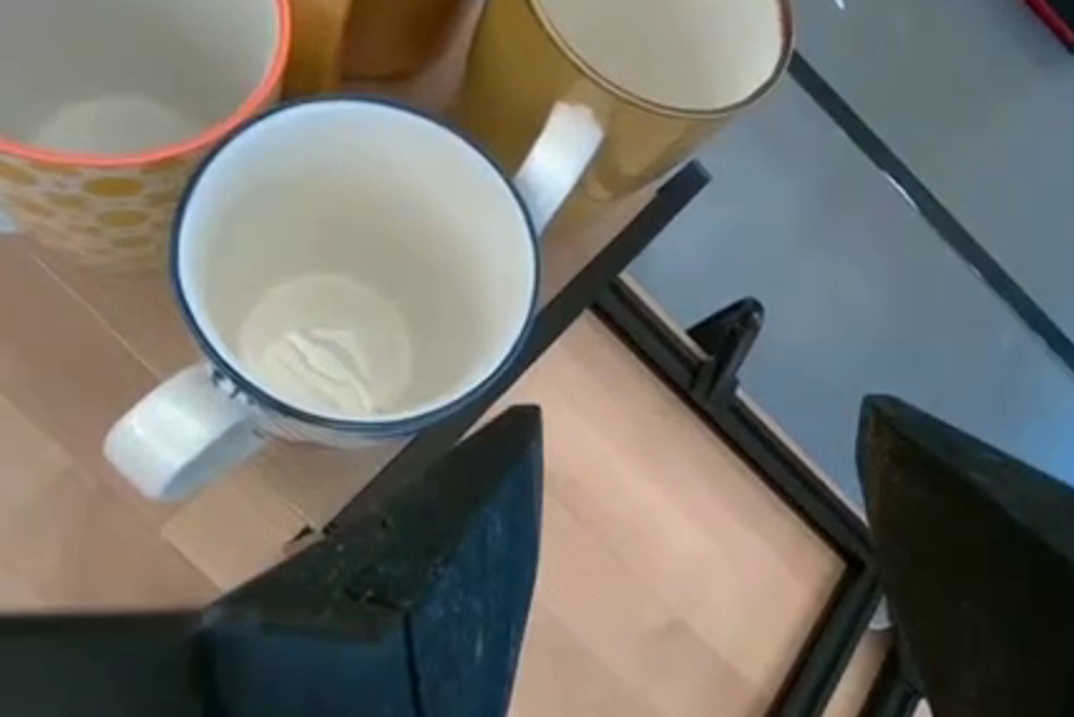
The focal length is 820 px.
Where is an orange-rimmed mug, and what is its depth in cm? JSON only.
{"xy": [59, 44], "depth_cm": 23.9}
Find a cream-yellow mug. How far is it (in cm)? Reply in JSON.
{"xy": [650, 8], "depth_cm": 24.7}
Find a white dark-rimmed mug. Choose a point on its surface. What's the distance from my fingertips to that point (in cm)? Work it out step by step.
Where the fingertips would meet: pixel (705, 449), depth ≈ 10.9 cm
White dark-rimmed mug: pixel (355, 270), depth ≈ 24.5 cm
Ahead = object depth − fingertip depth = 24.5 − 10.9 = 13.6 cm
Right of the fingertips ≈ -9.2 cm
Down from the fingertips ≈ -3.0 cm
Total distance = √(ahead² + right² + down²) = √(13.6² + (-9.2)² + (-3.0)²) = 16.7 cm
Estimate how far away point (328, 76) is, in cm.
26.3
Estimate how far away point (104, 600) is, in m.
0.357
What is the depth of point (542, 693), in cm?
42.4
